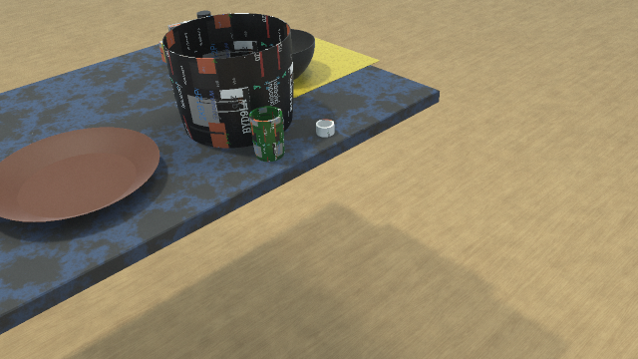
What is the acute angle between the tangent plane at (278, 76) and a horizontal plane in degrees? 89
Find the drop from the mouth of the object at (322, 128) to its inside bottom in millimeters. 14
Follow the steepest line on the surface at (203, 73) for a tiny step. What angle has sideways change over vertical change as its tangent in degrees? 0
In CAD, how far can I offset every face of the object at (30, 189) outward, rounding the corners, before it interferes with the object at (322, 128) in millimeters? 280
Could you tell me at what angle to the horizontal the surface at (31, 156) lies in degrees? 32
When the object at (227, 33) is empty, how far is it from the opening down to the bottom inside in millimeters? 171
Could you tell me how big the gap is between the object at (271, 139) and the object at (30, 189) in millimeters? 156
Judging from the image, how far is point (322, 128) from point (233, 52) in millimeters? 265
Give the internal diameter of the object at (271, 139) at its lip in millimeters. 48
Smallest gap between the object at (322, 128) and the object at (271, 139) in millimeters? 76
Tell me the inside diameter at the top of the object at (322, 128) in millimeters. 27
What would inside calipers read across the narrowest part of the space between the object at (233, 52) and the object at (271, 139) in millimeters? 6
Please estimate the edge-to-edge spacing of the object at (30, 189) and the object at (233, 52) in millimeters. 70
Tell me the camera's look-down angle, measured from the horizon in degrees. 34
